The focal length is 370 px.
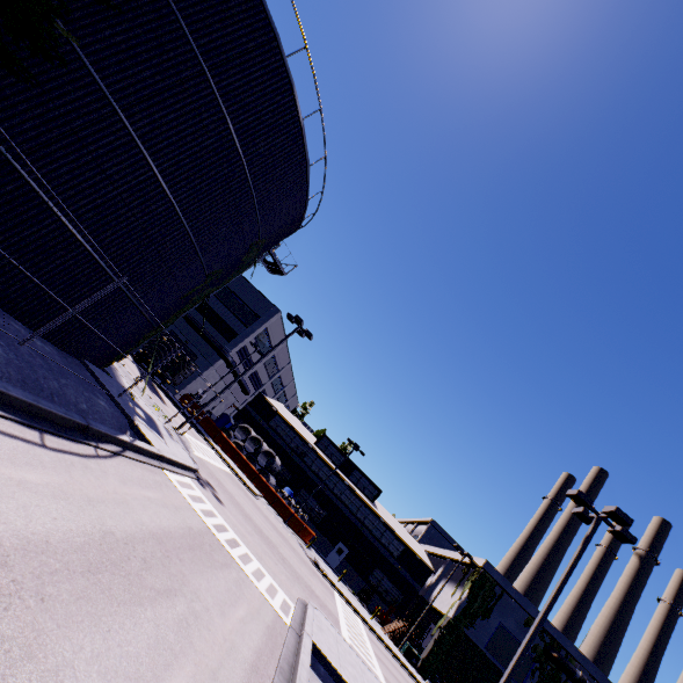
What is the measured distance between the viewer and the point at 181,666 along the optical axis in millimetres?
5356

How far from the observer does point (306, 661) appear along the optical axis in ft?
29.7

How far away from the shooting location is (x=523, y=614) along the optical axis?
33.0m

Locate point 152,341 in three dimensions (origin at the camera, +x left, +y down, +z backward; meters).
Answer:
(18.53, 0.04, -36.50)

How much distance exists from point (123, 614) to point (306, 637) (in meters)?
7.61

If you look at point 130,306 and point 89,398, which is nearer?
point 89,398

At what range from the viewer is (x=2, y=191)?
32.7 ft

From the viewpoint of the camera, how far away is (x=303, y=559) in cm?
2703

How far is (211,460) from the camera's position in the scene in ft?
86.5

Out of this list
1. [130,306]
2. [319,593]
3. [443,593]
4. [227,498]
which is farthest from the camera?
[443,593]

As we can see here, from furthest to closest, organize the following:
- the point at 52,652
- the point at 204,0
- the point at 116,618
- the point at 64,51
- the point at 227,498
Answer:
1. the point at 227,498
2. the point at 204,0
3. the point at 64,51
4. the point at 116,618
5. the point at 52,652

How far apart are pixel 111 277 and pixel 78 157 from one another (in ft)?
12.6

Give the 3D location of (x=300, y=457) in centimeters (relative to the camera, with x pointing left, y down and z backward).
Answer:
(514, 1463, -4663)

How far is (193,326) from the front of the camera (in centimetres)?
4190

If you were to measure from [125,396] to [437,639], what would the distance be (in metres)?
32.8

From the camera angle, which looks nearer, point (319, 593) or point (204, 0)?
point (204, 0)

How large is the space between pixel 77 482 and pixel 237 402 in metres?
48.7

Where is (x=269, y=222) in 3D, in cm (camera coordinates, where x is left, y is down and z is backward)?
(338, -558, -1746)

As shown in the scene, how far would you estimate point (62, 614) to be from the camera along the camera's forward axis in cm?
426

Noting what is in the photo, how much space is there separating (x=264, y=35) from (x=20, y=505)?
14.9 m

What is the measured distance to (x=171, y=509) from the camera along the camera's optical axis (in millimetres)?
10427

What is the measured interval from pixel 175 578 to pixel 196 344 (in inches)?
1480

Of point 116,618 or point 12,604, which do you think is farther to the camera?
point 116,618
